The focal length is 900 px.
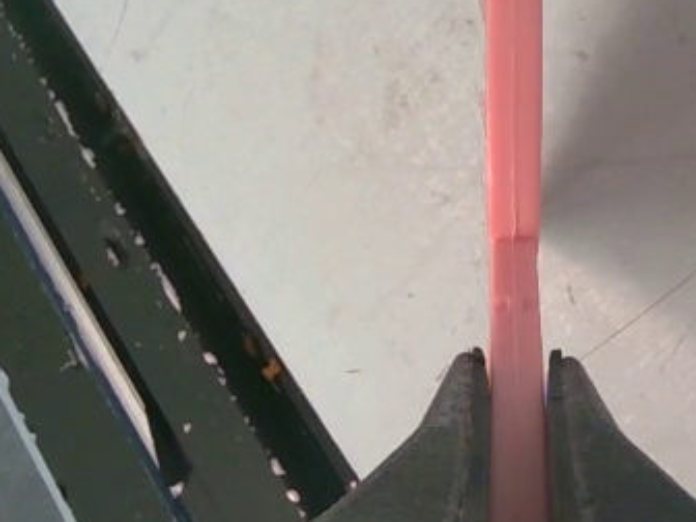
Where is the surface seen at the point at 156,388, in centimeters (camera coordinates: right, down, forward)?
(-7.9, 5.5, 40.5)

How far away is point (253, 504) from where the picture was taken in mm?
372

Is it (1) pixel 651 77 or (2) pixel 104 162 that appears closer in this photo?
(1) pixel 651 77

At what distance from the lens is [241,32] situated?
0.367 metres

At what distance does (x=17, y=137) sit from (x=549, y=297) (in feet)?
0.941

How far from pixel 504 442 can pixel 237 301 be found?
29.4 centimetres

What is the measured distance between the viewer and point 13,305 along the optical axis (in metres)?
0.461

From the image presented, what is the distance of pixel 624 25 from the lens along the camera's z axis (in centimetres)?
26.5

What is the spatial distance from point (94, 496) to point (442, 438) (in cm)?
35.7

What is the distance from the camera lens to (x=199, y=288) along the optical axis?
0.406 meters

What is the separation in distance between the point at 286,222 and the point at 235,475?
10.6cm

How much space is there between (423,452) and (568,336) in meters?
0.192

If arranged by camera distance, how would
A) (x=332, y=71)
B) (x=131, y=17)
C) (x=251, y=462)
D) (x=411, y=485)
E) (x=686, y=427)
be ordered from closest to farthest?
(x=411, y=485) < (x=686, y=427) < (x=332, y=71) < (x=251, y=462) < (x=131, y=17)

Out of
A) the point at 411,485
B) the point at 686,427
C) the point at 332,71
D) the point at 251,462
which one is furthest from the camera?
the point at 251,462

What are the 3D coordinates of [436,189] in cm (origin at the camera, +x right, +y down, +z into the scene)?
(3.2, -2.5, 31.2)

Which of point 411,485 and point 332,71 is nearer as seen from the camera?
point 411,485

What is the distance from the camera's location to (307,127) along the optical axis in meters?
0.348

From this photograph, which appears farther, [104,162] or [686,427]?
[104,162]

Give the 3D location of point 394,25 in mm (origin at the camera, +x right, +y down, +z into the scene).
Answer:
(18, -83, 319)

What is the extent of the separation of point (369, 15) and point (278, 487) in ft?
0.605

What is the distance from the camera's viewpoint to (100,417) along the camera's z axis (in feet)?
1.390

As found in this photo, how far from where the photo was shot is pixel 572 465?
0.095 m

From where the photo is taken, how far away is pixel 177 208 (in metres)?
0.412
